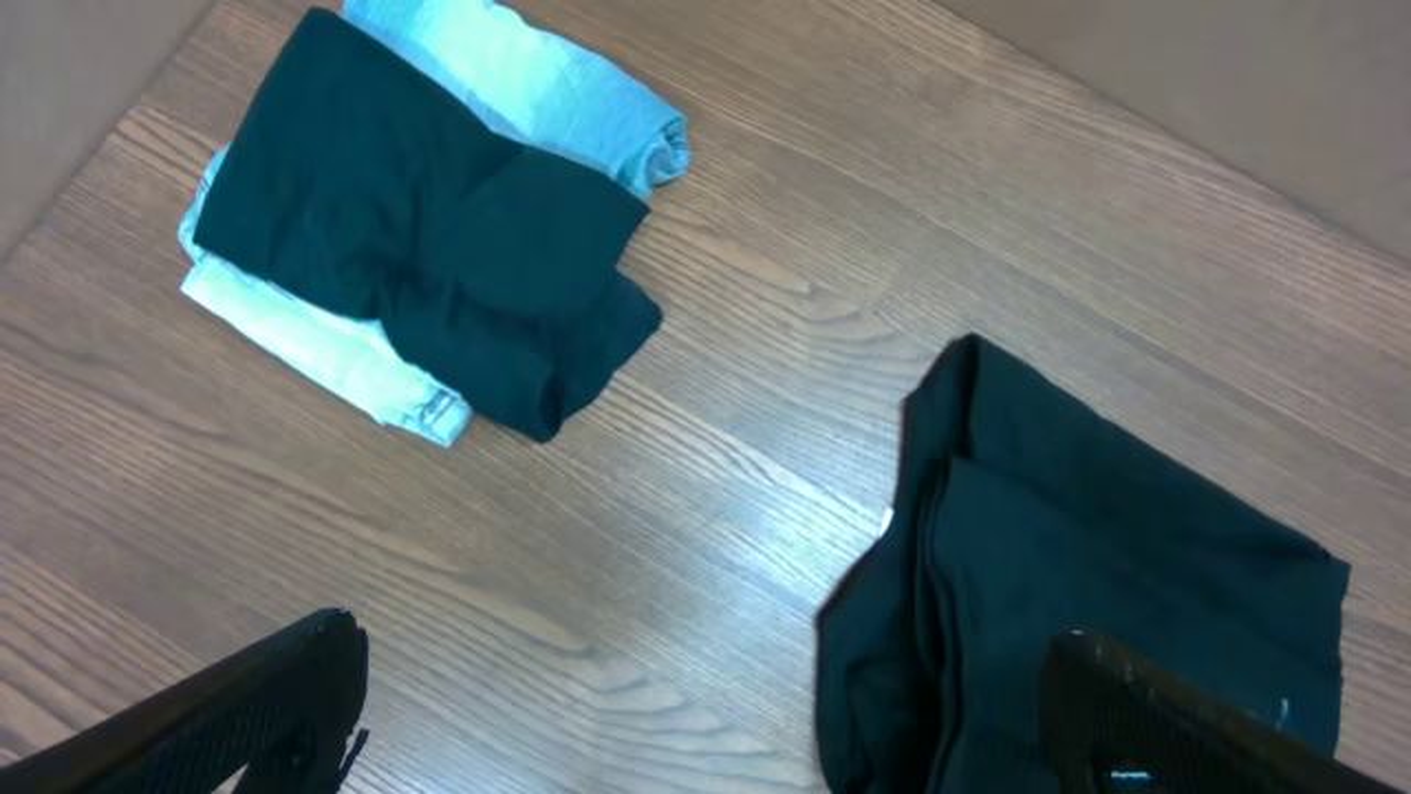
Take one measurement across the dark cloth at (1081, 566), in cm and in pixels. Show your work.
Real size ≈ 35.0 cm
Opposite edges: (858, 564), (1347, 570)
Size in pixels = √((1347 - 858)² + (570 - 564)²) = 489 px
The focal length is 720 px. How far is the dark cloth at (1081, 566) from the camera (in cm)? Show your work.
Distance = focal length · real size / size in pixels = 720 · 35.0 / 489 = 51.5 cm
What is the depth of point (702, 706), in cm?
45.4
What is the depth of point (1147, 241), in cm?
53.4
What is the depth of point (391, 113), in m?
0.432
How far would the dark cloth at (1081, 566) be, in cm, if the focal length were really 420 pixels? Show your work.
Distance = focal length · real size / size in pixels = 420 · 35.0 / 489 = 30.1 cm
